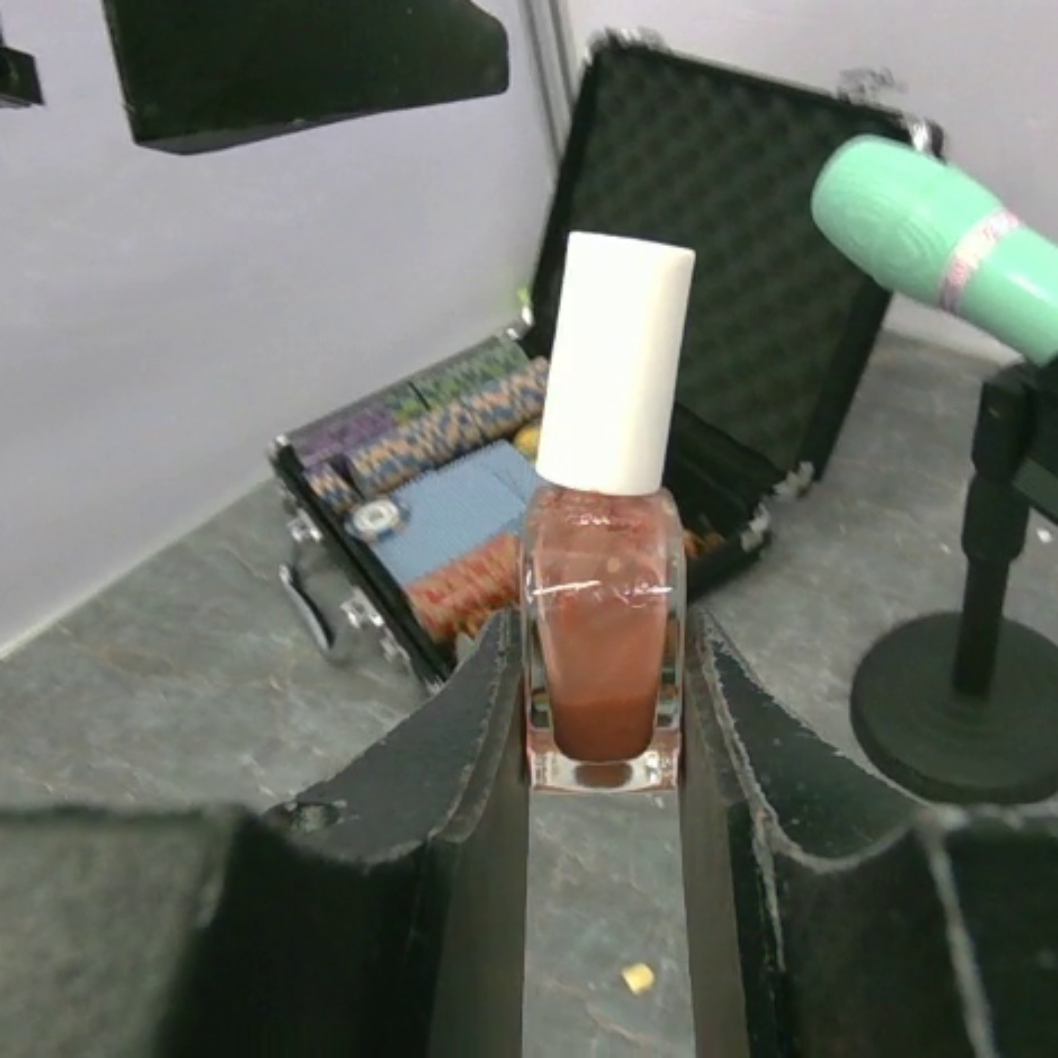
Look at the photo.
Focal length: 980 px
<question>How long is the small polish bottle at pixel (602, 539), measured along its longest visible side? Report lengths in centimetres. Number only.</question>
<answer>6.8</answer>
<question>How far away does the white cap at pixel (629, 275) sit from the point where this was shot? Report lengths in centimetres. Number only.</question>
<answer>11.5</answer>
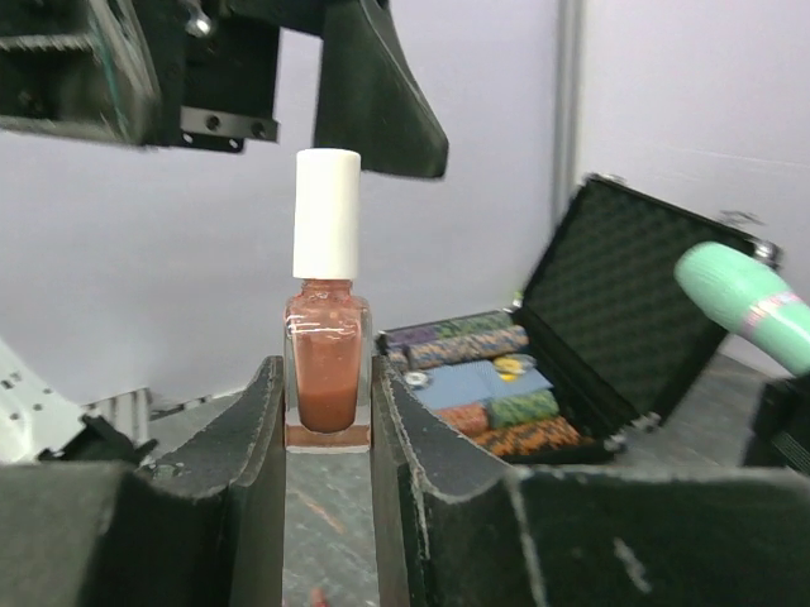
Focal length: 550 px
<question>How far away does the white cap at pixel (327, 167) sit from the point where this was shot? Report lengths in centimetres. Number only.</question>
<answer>12.6</answer>
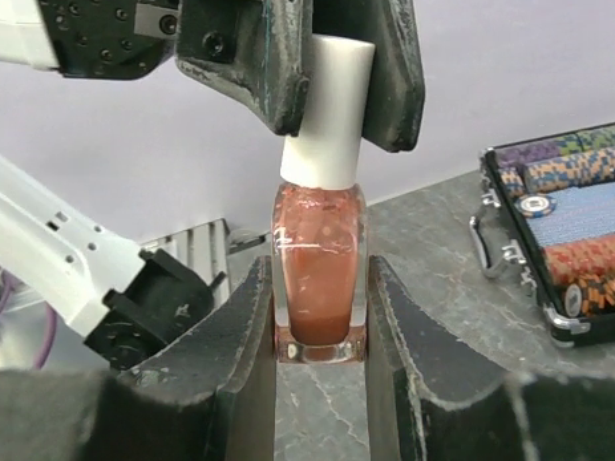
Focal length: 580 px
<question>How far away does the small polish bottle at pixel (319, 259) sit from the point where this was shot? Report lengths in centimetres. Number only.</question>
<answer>11.7</answer>
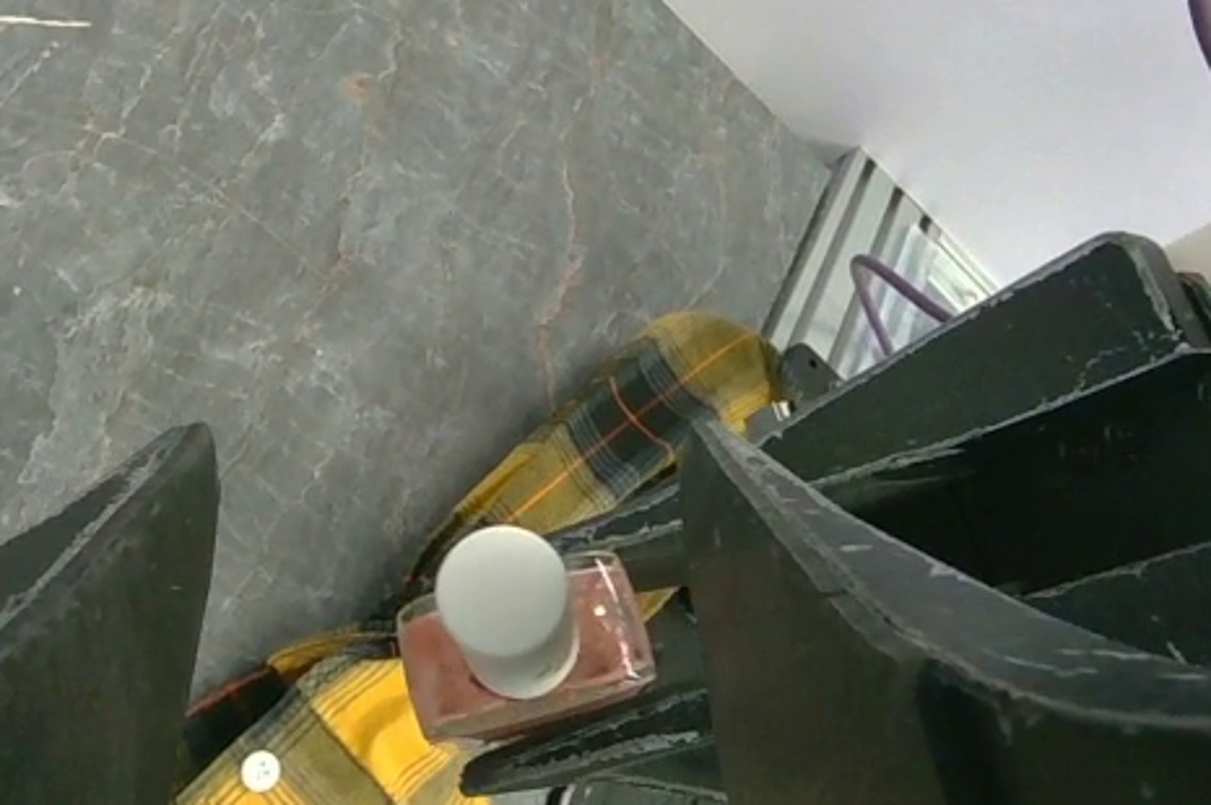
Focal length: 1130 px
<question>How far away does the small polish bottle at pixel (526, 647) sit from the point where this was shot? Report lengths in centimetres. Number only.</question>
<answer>14.6</answer>
